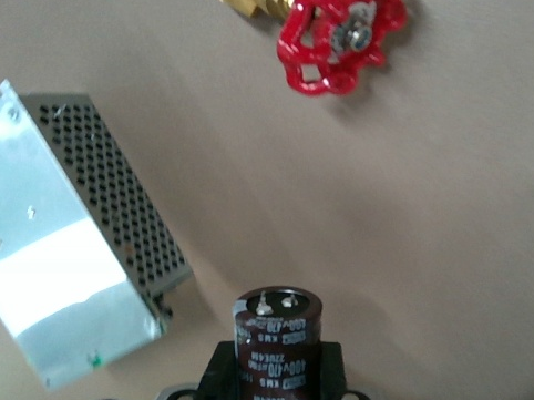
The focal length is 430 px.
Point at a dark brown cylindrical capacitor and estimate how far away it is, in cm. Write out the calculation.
Location: (277, 365)
Endpoints: (238, 365), (319, 365)
Size in the image = 319 - 238 = 81 px
Physical size ~ 2.7 cm
Distance = focal length * physical size / size in the image = 430 * 2.7 / 81 = 14.3 cm
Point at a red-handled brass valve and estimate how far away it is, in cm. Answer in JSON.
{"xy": [340, 16], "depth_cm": 12.4}
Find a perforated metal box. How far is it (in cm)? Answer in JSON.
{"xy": [59, 237], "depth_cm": 19.6}
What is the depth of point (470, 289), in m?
0.176
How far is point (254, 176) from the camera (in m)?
0.196
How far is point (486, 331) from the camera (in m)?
0.178
